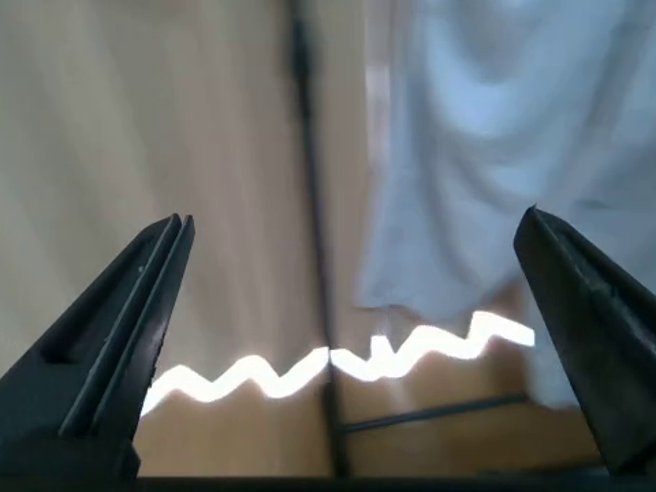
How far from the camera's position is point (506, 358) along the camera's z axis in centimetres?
109.2

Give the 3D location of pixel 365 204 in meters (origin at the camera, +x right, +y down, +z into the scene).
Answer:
(0.065, -0.076, 0.825)

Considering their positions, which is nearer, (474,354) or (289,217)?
(289,217)

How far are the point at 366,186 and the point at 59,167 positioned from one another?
51.8 centimetres

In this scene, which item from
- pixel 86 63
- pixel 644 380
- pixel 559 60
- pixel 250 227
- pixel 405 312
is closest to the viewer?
pixel 644 380

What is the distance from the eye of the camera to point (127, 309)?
0.109 m

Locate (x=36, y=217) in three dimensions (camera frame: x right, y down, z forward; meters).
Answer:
(-0.496, -0.047, 0.747)

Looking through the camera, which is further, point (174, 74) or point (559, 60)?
point (174, 74)

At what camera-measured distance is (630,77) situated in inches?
17.93

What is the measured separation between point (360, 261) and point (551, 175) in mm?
434

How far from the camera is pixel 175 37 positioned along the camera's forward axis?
0.615 meters

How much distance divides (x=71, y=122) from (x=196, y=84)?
0.213 meters

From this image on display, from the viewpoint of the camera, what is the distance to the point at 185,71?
64.2cm

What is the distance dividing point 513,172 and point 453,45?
0.171 meters

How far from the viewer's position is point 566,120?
0.512 metres

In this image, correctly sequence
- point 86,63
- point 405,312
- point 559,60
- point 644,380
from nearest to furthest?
point 644,380 < point 559,60 < point 86,63 < point 405,312

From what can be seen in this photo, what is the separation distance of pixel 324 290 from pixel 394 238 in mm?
276

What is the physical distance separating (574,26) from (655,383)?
464mm

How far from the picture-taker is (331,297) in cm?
101.6

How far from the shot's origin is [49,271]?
2.683 feet

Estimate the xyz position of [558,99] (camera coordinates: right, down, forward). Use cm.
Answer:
(25.2, -16.2, 49.9)

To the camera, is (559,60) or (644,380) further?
(559,60)

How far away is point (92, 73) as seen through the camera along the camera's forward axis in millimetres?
613
